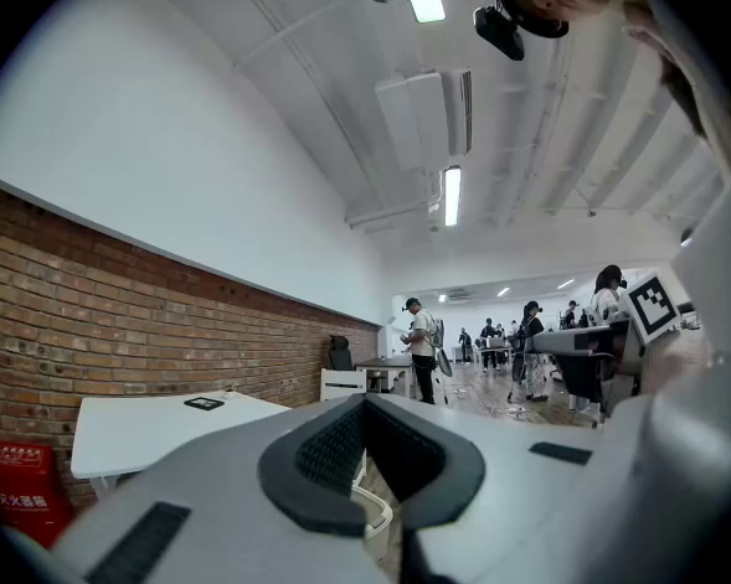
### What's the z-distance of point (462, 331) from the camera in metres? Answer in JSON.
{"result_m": 5.9}

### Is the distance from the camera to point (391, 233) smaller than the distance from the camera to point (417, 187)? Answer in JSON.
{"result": false}

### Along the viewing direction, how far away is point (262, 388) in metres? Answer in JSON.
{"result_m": 1.1}

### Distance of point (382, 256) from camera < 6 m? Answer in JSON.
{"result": true}

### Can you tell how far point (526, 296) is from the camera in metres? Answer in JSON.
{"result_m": 5.4}

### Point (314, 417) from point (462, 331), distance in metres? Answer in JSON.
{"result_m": 6.8}

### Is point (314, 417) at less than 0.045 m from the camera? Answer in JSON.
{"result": false}

